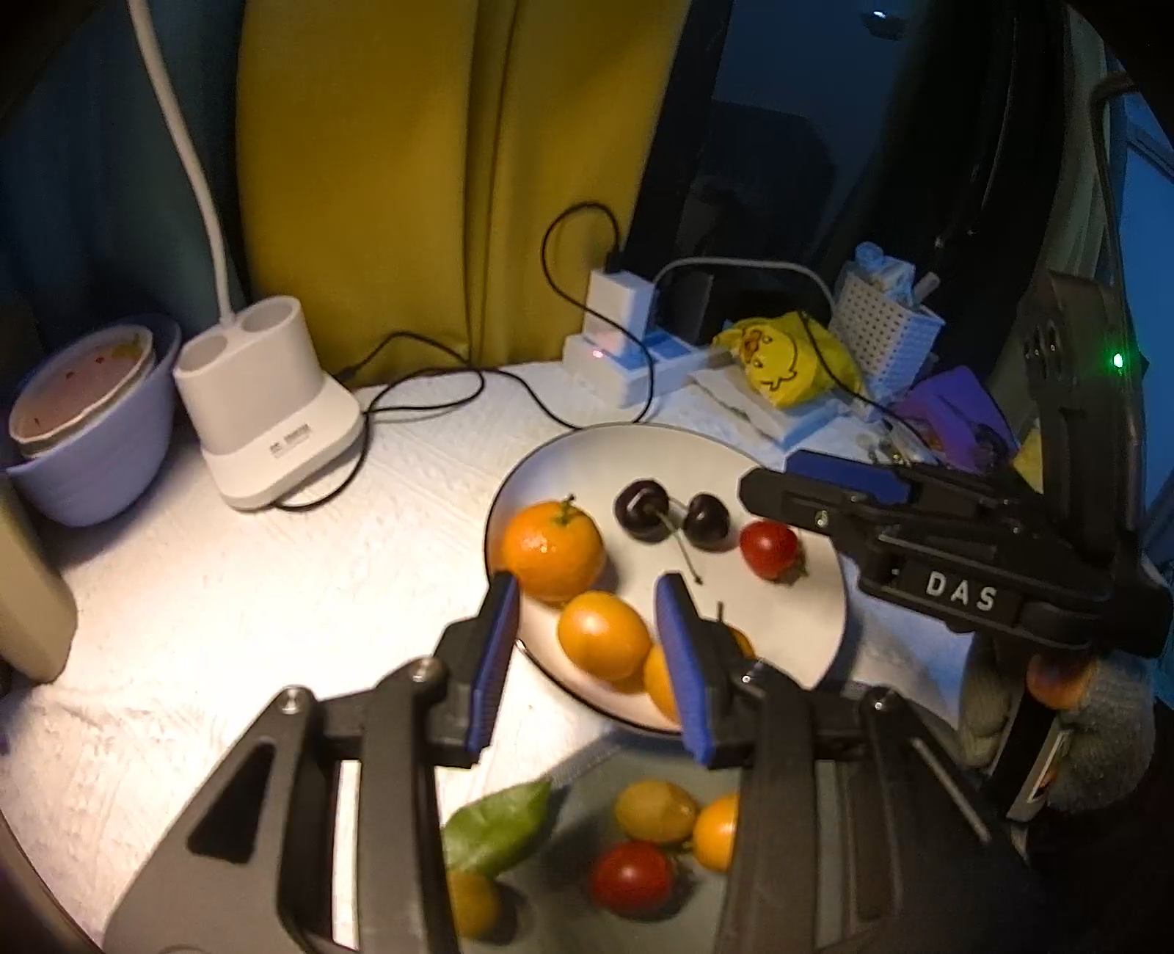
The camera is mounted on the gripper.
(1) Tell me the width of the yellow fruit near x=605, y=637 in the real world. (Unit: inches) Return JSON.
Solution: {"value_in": 1.4}
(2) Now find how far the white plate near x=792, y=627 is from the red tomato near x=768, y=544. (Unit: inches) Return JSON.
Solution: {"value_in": 1.7}
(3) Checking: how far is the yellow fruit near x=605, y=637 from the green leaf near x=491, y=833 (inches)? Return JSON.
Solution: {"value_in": 3.4}
